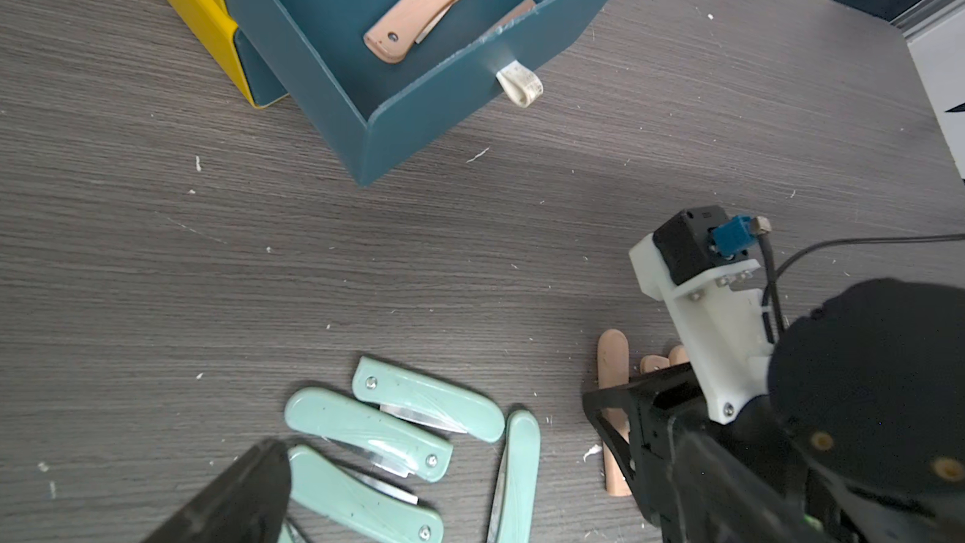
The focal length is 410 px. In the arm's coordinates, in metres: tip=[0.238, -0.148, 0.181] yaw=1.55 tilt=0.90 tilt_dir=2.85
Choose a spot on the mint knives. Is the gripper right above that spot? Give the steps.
Mint knives: at (367, 430)
Spot straight below the gripper: (386, 431)
Gap right in the picture ~ -0.011 m
Gap up in the picture ~ 0.001 m
Picture right, in the arm's axes = (cos(yaw), sin(yaw)) = (cos(1.55), sin(1.55)) = (0.021, 1.000)
Picture up, in the arm's axes = (-sin(yaw), cos(yaw)) = (-1.000, 0.021)
Move = gap right * picture right + gap up * picture up = -0.011 * (0.021, 1.000) + 0.001 * (-1.000, 0.021) = (-0.001, -0.011) m
New position = tip + move = (0.238, -0.148) + (-0.001, -0.011) = (0.237, -0.159) m
Distance to move = sqrt((-0.001)**2 + (-0.011)**2) = 0.011 m
Lined up (within 0.02 m)? 0.011 < 0.02, so yes
